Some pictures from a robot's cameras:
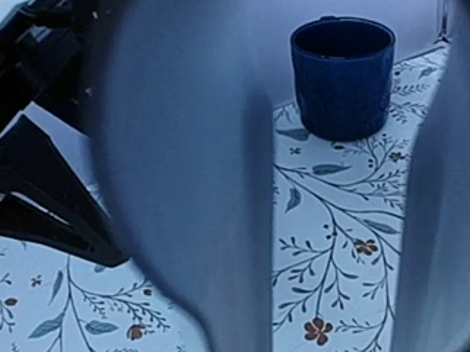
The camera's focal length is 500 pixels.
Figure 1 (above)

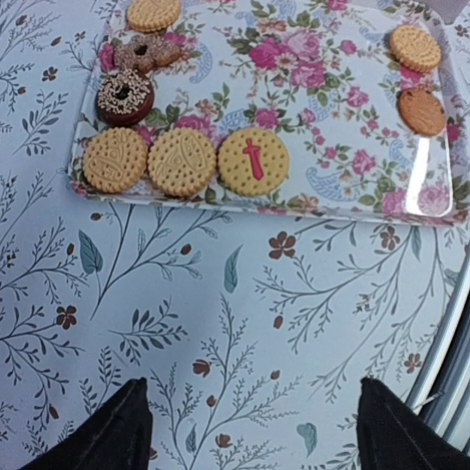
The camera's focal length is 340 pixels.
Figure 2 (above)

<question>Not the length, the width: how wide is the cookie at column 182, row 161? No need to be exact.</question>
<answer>Roughly 5 cm.</answer>
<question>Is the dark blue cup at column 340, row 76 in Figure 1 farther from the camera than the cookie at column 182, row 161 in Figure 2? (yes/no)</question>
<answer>Yes.</answer>
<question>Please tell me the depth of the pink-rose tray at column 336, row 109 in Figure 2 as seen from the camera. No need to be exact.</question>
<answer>Roughly 24 cm.</answer>
